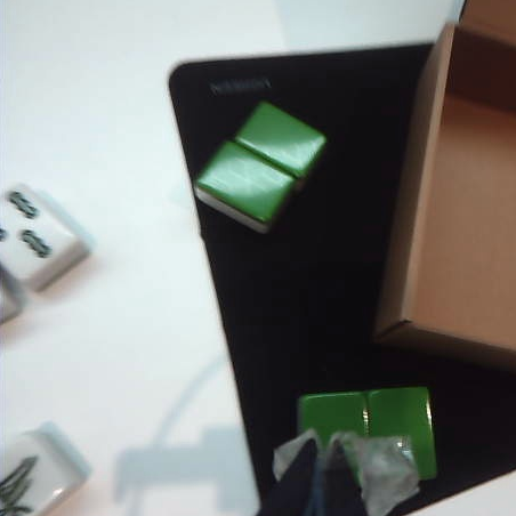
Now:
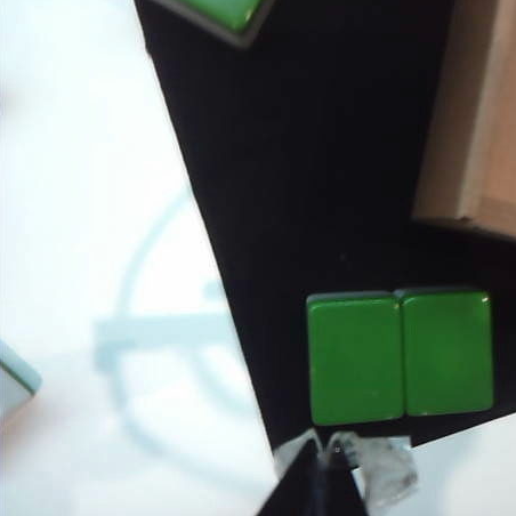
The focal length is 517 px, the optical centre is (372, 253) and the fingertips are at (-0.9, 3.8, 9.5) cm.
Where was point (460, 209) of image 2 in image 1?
[402, 314]
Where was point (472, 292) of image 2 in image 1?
[417, 386]
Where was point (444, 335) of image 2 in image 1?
[398, 418]
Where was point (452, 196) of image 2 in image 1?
[396, 310]
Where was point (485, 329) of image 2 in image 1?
[428, 415]
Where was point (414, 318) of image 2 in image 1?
[376, 405]
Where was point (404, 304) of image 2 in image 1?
[369, 396]
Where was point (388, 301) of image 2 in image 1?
[358, 394]
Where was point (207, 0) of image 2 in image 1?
[245, 202]
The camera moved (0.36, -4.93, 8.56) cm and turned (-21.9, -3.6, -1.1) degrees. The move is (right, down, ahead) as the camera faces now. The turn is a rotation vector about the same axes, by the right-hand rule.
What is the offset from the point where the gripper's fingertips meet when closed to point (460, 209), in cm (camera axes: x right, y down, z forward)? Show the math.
Match in image 1: (402, 314)
Lens distortion: small
Without the rotation = (402, 314) rotated by (21.9, 3.6, 1.1) degrees = (437, 113)
Parallax in y = 113 − 209 = -96 px
Pixels from centre = 113 − 253 = -140 px
Depth = (focal length × move down − pixels from centre × move ahead) ÷ parallax = (517 × (-4.93) − (-140) × 8.56) ÷ (-96) = (-2548.81 − (-1198.4)) ÷ (-96) = -1350.41 ÷ (-96) = 14.1 cm
Right of the camera = (x − centre x) × depth ÷ focal length = (460 − 372) × 14.1 ÷ 517 = 2.4 cm
Down from the camera = (y − centre y) × depth ÷ focal length = (209 − 253) × 14.1 ÷ 517 = -1.2 cm
Offset = (right, down, depth) − fingertips = (2.4, -1.2, 14.1) − (-0.9, 3.8, 9.5) = (3.3, -5.0, 4.6) cm
Would closing now pinch that exact spot? no
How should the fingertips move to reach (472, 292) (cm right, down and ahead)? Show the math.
Match in image 1: (417, 386)
Lens distortion: small
Without the rotation = (417, 386) rotated by (21.9, 3.6, 1.1) degrees = (448, 186)
Parallax in y = 186 − 292 = -106 px
Pixels from centre = 186 − 253 = -67 px
Depth = (focal length × move down − pixels from centre × move ahead) ÷ parallax = (517 × (-4.93) − (-67) × 8.56) ÷ (-106) = (-2548.81 − (-573.52)) ÷ (-106) = -1975.29 ÷ (-106) = 18.6 cm
Right of the camera = (x − centre x) × depth ÷ focal length = (472 − 372) × 18.6 ÷ 517 = 3.6 cm
Down from the camera = (y − centre y) × depth ÷ focal length = (292 − 253) × 18.6 ÷ 517 = 1.4 cm
Offset = (right, down, depth) − fingertips = (3.6, 1.4, 18.6) − (-0.9, 3.8, 9.5) = (4.5, -2.4, 9.1) cm
Would closing now pinch that exact spot? no
